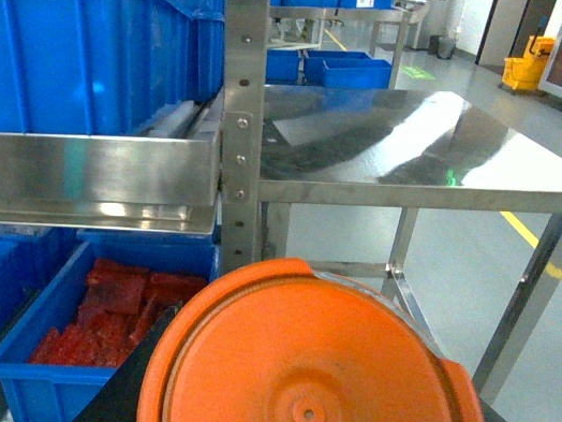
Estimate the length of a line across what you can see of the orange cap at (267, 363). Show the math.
Real size ≈ 4.9 cm
Edge pixels: (149, 363), (458, 363)
Size in the image = 458 - 149 = 309 px
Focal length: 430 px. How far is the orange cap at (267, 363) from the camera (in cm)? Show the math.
Depth = focal length · real size / size in the image = 430 · 4.9 / 309 = 6.8 cm
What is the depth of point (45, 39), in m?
0.392
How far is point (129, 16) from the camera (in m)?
0.416
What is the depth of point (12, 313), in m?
1.073
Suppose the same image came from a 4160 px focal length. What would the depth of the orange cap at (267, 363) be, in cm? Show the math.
Depth = focal length · real size / size in the image = 4160 · 4.9 / 309 = 66.0 cm
